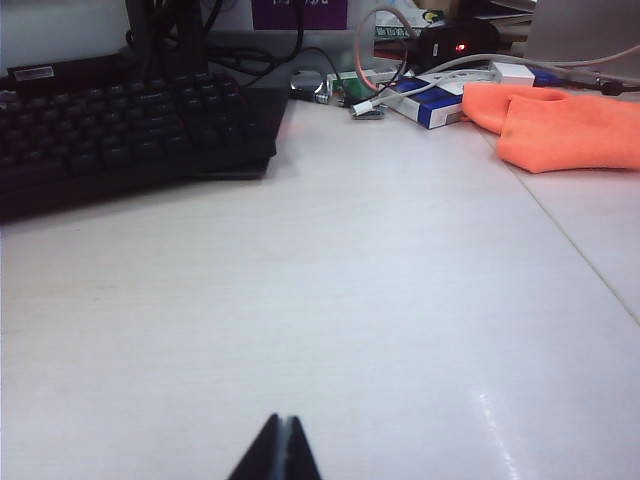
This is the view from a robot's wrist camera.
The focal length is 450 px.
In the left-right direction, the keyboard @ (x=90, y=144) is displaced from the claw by 188 mm left.
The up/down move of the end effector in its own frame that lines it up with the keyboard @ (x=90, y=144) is 32 mm down.
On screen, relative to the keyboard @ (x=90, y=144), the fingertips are lower.
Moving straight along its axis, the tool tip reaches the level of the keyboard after 297 mm.
